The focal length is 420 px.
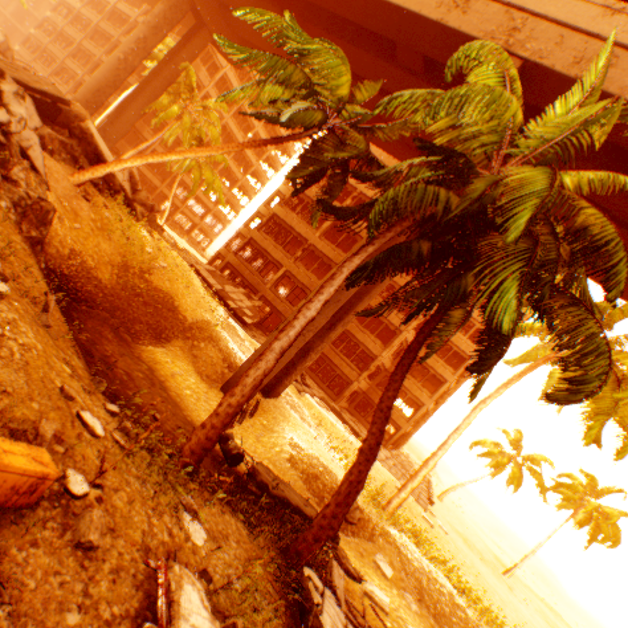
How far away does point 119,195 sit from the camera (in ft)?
61.3

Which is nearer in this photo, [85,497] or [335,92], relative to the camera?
[85,497]

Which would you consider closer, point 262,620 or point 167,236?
point 262,620

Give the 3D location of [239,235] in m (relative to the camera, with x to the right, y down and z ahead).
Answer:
(-8.13, -8.31, 44.32)

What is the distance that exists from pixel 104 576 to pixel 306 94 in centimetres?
1312

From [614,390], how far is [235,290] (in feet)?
80.4

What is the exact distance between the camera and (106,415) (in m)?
6.11

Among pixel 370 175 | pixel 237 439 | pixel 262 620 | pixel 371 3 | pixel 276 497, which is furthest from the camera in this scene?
pixel 371 3

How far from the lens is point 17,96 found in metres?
10.8

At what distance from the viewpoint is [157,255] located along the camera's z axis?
20790 mm

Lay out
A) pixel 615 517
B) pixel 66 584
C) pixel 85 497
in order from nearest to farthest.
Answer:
pixel 66 584 < pixel 85 497 < pixel 615 517

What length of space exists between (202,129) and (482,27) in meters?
19.7

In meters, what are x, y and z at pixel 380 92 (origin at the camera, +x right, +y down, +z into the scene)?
(3.74, -12.90, 25.23)

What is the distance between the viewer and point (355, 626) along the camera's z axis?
29.0ft

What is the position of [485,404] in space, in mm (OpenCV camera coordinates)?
(7762, 4198, 20380)

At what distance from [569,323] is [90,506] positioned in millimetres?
10016

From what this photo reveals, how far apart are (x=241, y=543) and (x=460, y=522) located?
138ft

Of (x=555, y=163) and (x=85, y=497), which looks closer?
(x=85, y=497)

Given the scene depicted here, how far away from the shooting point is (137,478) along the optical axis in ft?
17.0

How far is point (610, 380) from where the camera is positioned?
18.8m

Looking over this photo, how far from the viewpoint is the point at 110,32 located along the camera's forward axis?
4750 cm

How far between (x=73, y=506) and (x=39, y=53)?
6598 centimetres

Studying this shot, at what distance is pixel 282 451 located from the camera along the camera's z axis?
18.3m
